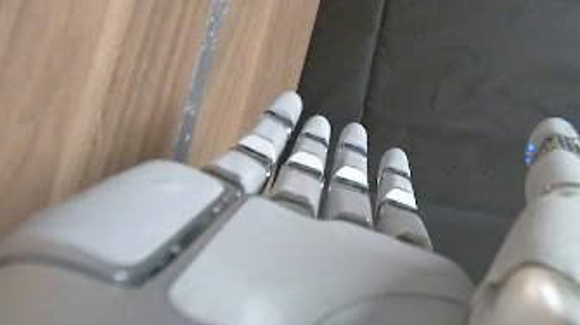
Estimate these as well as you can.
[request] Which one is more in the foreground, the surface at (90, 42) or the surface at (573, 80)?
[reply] the surface at (90, 42)
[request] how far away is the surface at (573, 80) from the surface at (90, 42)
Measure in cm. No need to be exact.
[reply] 54 cm
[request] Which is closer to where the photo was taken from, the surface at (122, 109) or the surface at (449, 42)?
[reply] the surface at (122, 109)
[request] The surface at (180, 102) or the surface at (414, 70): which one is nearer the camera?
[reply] the surface at (180, 102)
